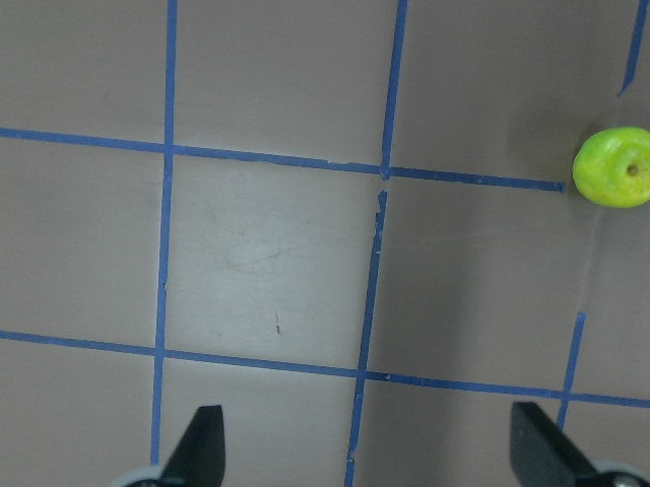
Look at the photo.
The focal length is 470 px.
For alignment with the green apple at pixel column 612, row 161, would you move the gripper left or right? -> Right.
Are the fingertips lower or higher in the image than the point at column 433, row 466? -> Higher.
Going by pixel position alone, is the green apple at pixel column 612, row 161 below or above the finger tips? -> Above.
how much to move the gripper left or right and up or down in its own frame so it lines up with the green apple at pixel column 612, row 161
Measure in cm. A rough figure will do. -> Right by 26 cm, up by 10 cm.
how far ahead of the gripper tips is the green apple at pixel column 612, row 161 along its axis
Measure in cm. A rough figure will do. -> Approximately 30 cm.
